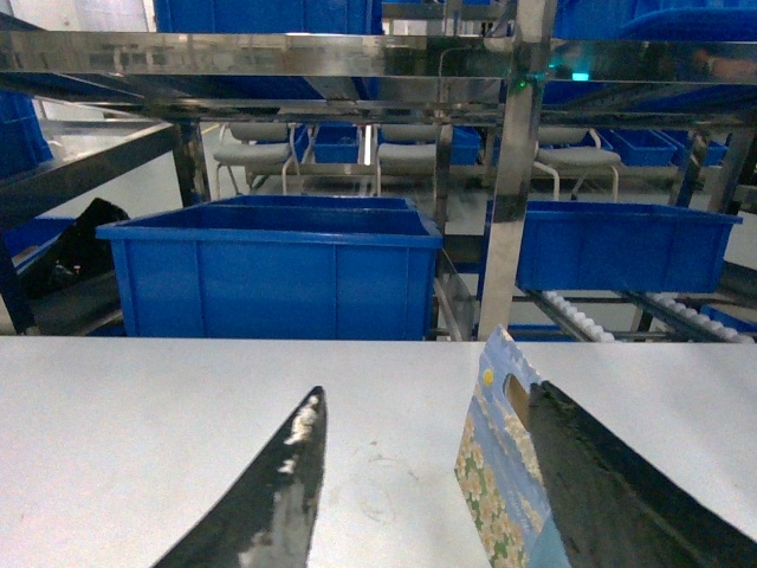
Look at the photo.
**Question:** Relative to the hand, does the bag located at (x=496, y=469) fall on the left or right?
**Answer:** Right

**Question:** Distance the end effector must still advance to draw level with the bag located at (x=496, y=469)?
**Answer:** 147 millimetres

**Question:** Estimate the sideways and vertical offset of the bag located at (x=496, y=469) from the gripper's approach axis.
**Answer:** Right by 69 millimetres / down by 208 millimetres

